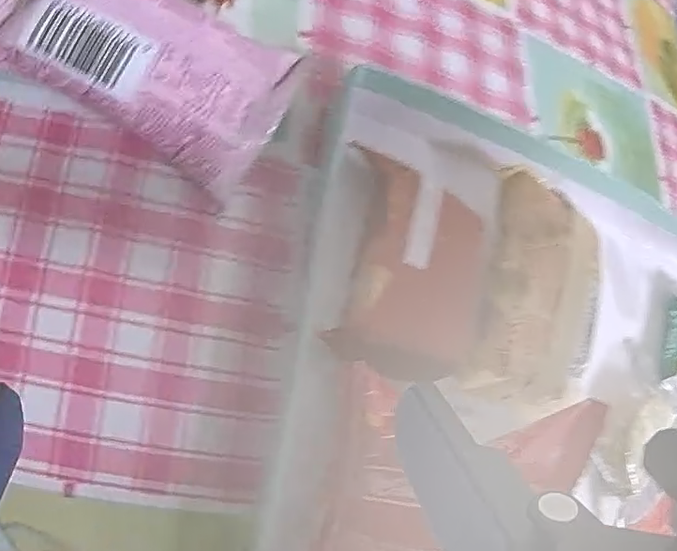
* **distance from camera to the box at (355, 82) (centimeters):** 19.4
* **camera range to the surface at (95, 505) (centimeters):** 15.7
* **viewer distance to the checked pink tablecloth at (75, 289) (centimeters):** 16.8
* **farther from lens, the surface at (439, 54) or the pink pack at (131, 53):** surface at (439, 54)
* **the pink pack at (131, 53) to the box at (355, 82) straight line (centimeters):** 7.8
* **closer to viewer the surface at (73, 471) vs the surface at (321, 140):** surface at (73, 471)
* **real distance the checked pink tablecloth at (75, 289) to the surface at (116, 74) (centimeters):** 6.9
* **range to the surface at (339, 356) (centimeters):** 19.4
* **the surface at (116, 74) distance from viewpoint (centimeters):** 15.6
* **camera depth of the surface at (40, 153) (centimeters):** 17.2
